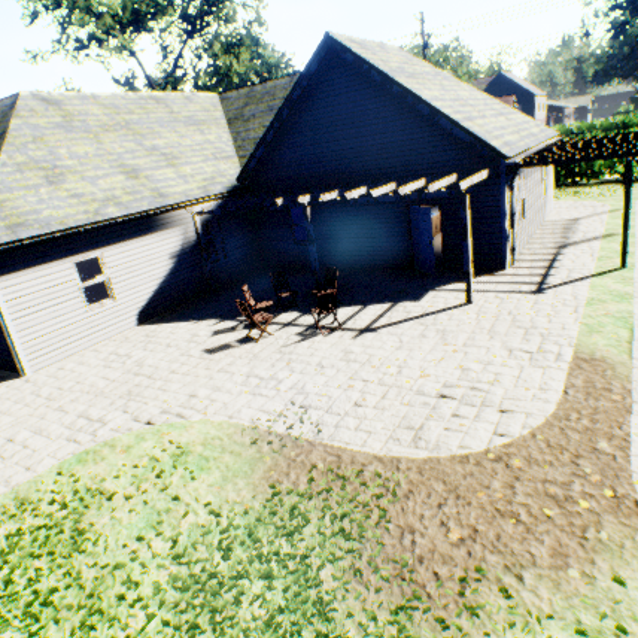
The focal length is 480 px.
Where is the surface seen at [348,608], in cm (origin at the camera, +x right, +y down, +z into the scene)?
(31, 300, 502)

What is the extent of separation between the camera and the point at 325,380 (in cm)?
986

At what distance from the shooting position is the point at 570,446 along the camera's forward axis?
6.81 m

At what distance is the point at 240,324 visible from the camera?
14046 millimetres

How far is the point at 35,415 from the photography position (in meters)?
10.5

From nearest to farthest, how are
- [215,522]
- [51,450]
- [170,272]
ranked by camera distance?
[215,522]
[51,450]
[170,272]

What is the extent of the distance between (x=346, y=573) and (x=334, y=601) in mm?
362

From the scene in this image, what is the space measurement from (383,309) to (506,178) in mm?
5611

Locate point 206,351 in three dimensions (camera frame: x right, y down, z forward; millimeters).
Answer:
(-2914, 807, 12463)

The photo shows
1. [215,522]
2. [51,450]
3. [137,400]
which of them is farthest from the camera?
[137,400]

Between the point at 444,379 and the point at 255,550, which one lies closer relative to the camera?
the point at 255,550

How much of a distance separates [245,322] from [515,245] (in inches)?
367

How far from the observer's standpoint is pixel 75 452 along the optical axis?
877 centimetres

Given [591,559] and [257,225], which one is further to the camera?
[257,225]

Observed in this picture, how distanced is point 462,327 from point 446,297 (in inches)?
91.1

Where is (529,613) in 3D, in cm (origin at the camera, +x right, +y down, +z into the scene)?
(204, 283, 463)

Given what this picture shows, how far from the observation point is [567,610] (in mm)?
4631

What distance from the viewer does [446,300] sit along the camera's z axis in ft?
43.5

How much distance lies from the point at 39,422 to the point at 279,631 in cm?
759

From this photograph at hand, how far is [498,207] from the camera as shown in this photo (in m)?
14.4

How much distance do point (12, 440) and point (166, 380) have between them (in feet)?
10.2

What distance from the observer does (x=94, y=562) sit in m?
6.11

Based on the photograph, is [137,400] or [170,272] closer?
[137,400]
